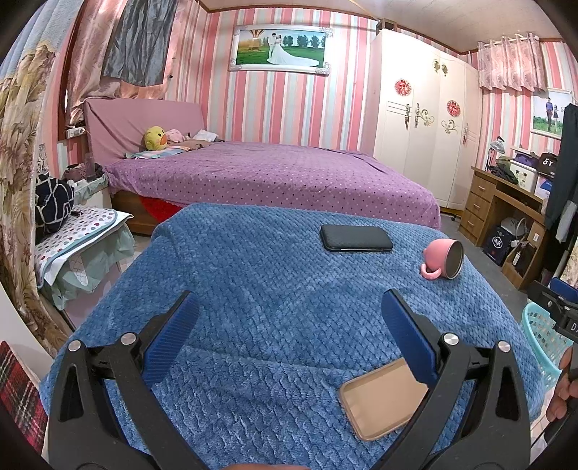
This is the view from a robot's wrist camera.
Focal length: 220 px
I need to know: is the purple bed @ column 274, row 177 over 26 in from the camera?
Yes.
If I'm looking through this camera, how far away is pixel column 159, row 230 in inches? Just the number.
17.1
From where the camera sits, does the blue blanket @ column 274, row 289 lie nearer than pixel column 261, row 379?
No.
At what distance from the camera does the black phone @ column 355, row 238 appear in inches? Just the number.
17.7
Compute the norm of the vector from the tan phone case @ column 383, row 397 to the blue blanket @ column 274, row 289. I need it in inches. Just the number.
8.4
